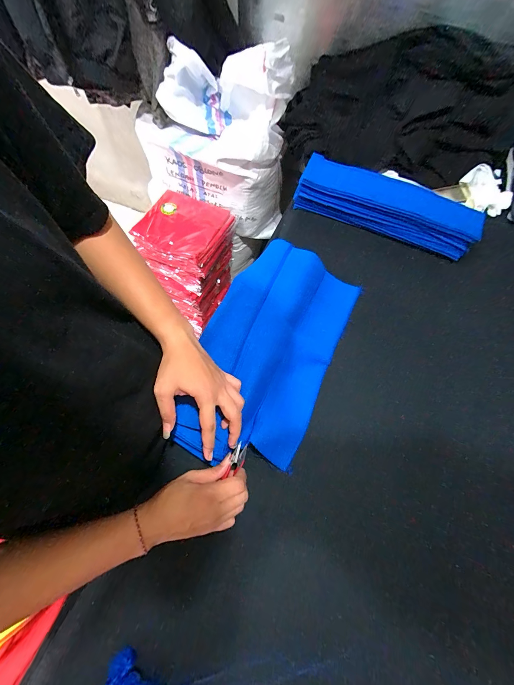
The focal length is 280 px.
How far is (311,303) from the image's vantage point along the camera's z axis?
653mm

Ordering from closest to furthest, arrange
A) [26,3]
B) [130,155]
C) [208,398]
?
[208,398]
[26,3]
[130,155]

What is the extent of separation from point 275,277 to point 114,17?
839 mm

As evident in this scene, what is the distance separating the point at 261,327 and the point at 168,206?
678mm

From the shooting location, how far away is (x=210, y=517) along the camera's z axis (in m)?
0.358

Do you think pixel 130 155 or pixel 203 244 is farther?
pixel 130 155

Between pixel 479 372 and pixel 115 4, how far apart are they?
1.420 m

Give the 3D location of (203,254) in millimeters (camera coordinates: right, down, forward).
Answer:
(-191, -310, 981)

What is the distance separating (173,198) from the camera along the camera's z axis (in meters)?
1.076

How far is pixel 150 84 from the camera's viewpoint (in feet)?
2.826

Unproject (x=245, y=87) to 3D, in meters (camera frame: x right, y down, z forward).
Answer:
(-0.035, -0.758, 0.831)

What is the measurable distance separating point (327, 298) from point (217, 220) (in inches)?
24.92

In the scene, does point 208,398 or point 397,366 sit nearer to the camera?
point 208,398

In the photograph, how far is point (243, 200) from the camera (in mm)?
1010

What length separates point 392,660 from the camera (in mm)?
418

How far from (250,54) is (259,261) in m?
0.618

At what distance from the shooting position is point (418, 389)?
2.894ft

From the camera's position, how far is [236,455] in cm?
43.1

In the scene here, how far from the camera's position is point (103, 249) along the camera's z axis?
367 mm

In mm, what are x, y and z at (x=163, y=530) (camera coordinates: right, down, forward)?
(-120, 242, 351)

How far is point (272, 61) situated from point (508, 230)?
78.1 centimetres

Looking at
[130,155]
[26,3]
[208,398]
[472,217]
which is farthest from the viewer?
[130,155]

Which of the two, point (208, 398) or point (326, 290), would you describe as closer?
point (208, 398)
